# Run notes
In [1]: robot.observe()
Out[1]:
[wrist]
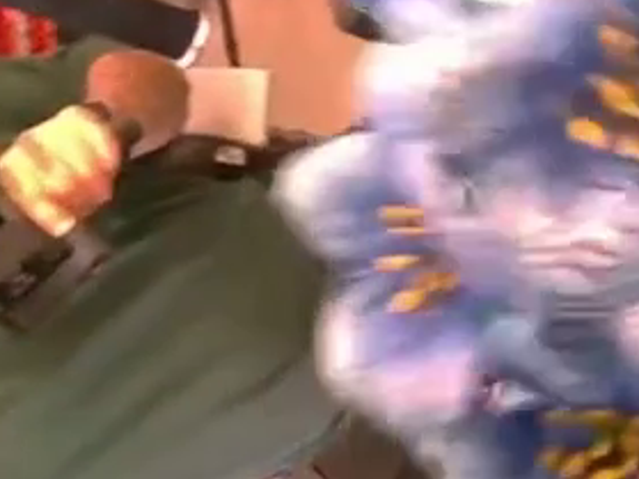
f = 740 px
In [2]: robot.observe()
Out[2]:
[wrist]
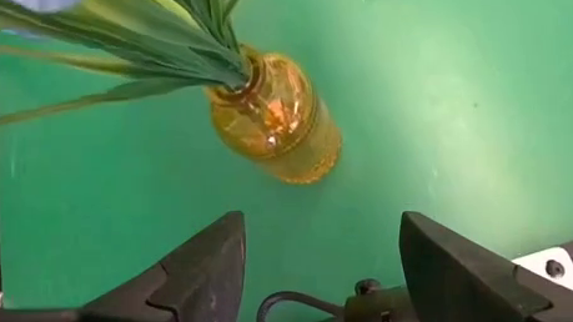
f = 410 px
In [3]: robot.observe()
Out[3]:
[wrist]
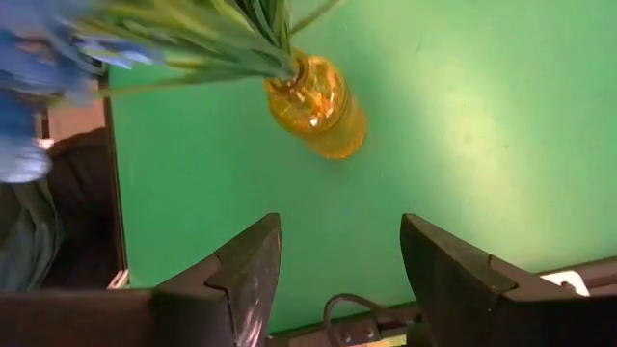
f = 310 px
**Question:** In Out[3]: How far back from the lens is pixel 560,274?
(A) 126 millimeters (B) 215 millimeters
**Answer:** (B) 215 millimeters

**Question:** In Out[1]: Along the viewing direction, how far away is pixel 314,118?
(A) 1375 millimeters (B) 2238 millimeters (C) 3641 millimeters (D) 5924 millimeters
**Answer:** (B) 2238 millimeters

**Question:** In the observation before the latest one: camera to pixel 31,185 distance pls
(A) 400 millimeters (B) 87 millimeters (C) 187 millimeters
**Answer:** (A) 400 millimeters

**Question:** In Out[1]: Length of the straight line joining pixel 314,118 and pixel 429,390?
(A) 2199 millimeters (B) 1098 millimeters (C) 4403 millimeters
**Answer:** (A) 2199 millimeters

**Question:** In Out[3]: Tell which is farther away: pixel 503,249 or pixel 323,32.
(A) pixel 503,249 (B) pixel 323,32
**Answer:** (B) pixel 323,32

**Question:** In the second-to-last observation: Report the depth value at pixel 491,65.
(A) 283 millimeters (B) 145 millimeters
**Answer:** (A) 283 millimeters

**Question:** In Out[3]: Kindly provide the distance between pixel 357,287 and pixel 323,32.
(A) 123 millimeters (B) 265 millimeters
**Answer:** (B) 265 millimeters

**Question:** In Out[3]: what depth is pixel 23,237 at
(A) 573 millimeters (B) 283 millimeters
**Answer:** (A) 573 millimeters

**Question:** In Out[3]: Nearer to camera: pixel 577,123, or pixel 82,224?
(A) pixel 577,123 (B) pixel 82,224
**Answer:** (A) pixel 577,123

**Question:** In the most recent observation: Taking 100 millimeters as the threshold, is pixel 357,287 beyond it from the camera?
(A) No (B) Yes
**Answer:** (B) Yes

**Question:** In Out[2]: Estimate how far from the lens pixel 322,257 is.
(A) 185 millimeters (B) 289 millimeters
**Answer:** (B) 289 millimeters

